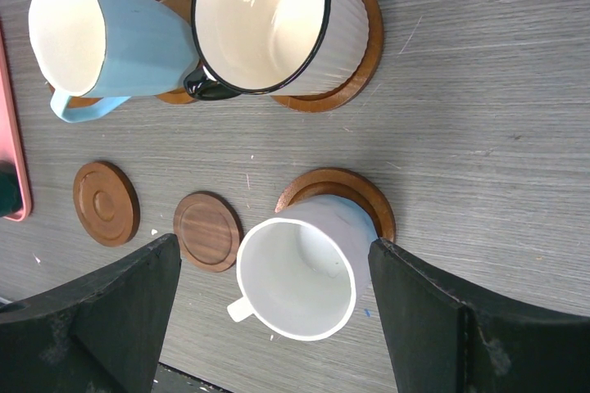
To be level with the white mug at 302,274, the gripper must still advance 2.8 inches.
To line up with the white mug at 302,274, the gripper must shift right.
